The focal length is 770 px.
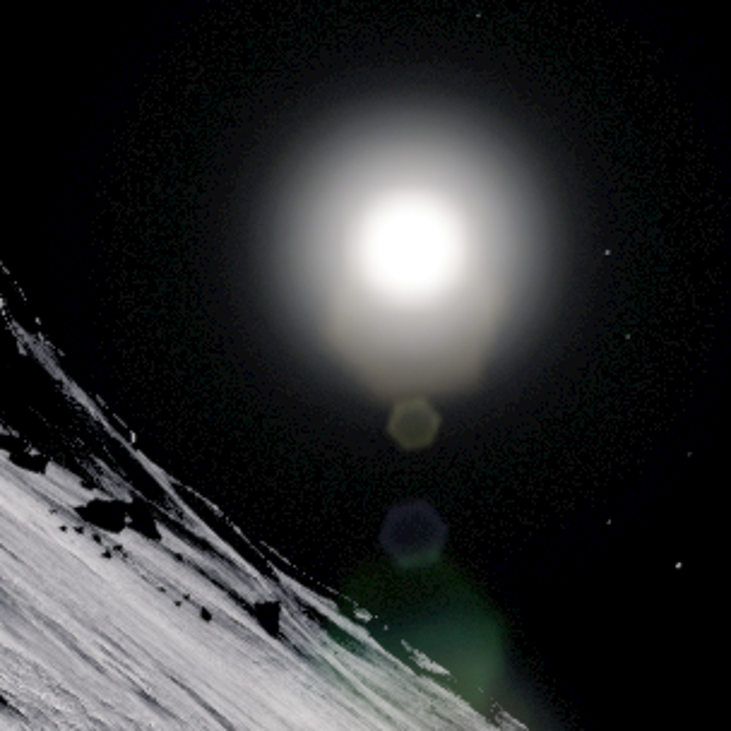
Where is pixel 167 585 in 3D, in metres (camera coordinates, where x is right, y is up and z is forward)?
(-7.07, -8.12, 27.21)

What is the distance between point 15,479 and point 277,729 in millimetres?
16695

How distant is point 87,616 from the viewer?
10654 millimetres

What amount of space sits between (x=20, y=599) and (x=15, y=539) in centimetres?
510

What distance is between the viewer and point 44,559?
43.5ft

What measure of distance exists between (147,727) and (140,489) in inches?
2455

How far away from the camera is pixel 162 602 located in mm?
21203

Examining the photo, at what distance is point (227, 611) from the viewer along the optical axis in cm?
3398

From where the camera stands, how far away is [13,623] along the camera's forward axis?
22.9 feet

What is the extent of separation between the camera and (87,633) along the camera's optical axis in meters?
9.42

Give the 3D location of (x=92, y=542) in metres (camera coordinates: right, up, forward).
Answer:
(-8.45, -5.73, 23.98)

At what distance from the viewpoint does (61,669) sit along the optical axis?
663 centimetres

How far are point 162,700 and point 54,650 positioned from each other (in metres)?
2.07

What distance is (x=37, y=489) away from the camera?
29107 millimetres

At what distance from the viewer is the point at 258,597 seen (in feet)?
180

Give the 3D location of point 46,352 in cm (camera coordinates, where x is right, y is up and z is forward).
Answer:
(-2972, 35, 7530)
